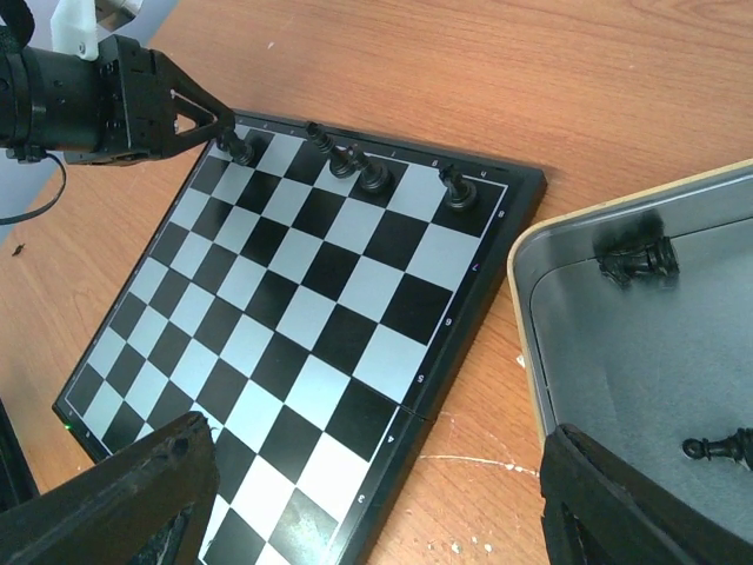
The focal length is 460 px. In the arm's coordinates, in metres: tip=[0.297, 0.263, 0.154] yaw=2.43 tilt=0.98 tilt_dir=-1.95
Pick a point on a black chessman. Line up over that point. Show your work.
Black chessman: at (341, 165)
Where the gripper would land: (520, 463)
Offset right in the image: about -0.083 m
Offset up in the image: about 0.176 m
Image right, in the arm's axes = (cos(yaw), sin(yaw)) = (cos(2.43), sin(2.43)) = (-0.757, 0.653)
Image up, in the arm's axes = (-sin(yaw), cos(yaw)) = (-0.653, -0.757)
Move = offset right * image right + offset up * image up = -0.083 * (-0.757, 0.653) + 0.176 * (-0.653, -0.757) = (-0.052, -0.187) m
Target = tip + move = (0.297, 0.263) + (-0.052, -0.187) = (0.245, 0.076) m
Distance to move = sqrt((-0.052)^2 + (-0.187)^2) = 0.194 m
Lined up before the move (within 0.02 m)? 0.194 >= 0.02, so no
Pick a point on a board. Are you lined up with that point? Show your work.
Board: at (304, 308)
Where the gripper would land: (520, 463)
Offset right in the image: about -0.113 m
Offset up in the image: about 0.088 m
Image right, in the arm's axes = (cos(yaw), sin(yaw)) = (cos(2.43), sin(2.43)) = (-0.757, 0.653)
Image up, in the arm's axes = (-sin(yaw), cos(yaw)) = (-0.653, -0.757)
Move = offset right * image right + offset up * image up = -0.113 * (-0.757, 0.653) + 0.088 * (-0.653, -0.757) = (0.028, -0.140) m
Target = tip + move = (0.297, 0.263) + (0.028, -0.140) = (0.325, 0.123) m
Distance to move = sqrt(0.028^2 + (-0.140)^2) = 0.143 m
Lined up (within 0.02 m)? 0.143 >= 0.02, so no
